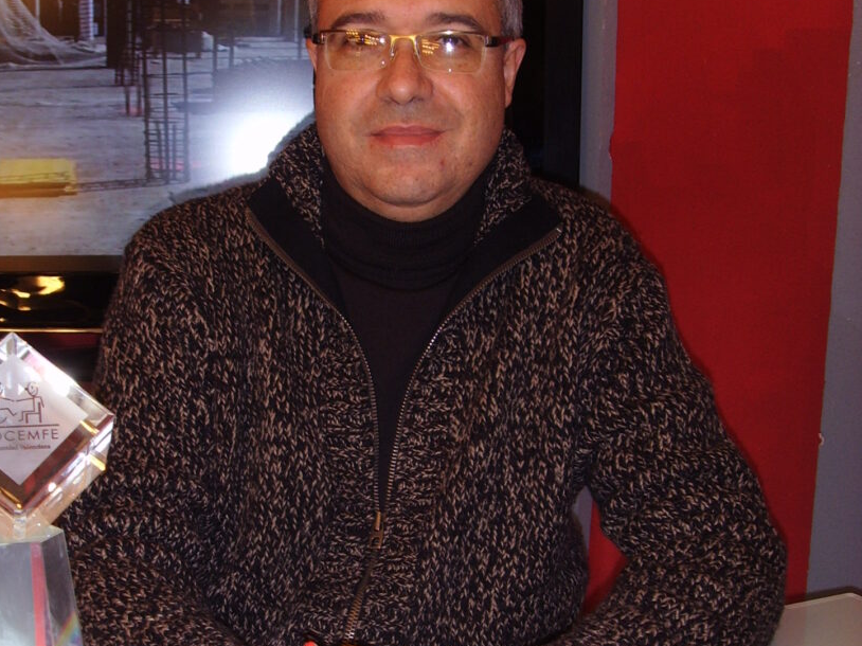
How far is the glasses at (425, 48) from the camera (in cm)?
117.9
